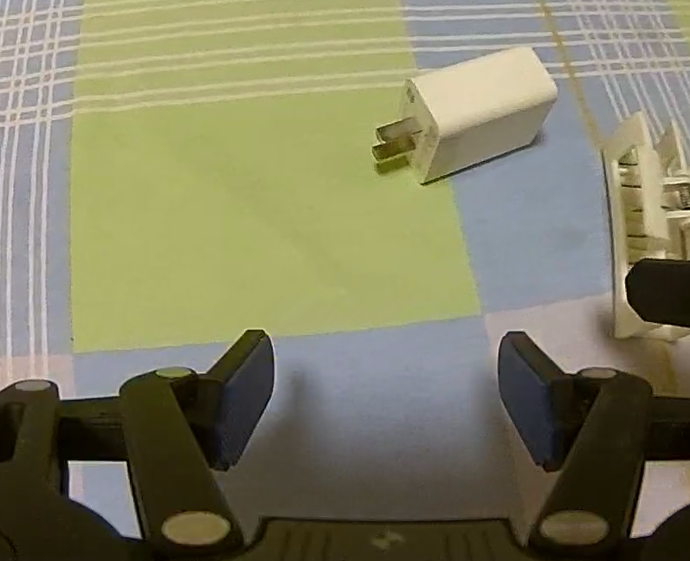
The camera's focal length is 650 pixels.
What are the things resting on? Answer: A checked, patterned cloth
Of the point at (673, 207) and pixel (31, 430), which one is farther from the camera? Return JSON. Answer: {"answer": "point at (673, 207)"}
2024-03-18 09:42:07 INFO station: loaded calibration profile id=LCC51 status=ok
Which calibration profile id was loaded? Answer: LCC51
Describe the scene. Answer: A black two-fingered gripper is open over a checked cloth in green, blue and pale colours. A white plug charger with two metal prongs lies on the cloth ahead of it. At the right edge, a white plastic object with slots is partly in view.
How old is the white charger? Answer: The photo can't show how old the charger is.
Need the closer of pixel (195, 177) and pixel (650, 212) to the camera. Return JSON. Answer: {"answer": "pixel (650, 212)"}
